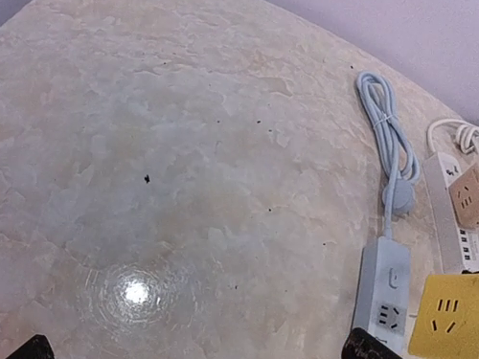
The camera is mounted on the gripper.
Input: For a time-of-flight sensor at the lens, would the yellow plug at (457, 321) or the power strip at (459, 243) return its echo later? Answer the power strip at (459, 243) or the yellow plug at (457, 321).
Output: The power strip
Input: If the camera were rotated 180 degrees about its viewing axis, would the yellow plug at (457, 321) appear to the right of the gripper?
Output: No
Input: With only the camera's flash lighting them and equally reflective surfaces, which should I tell someone will look brighter, the power strip at (459, 243) or the yellow plug at (457, 321)?
Output: The yellow plug
Input: If you had to nudge the yellow plug at (457, 321) out of the gripper's reach, which direction, right or left, in the camera frame would you nudge it?
Output: Right
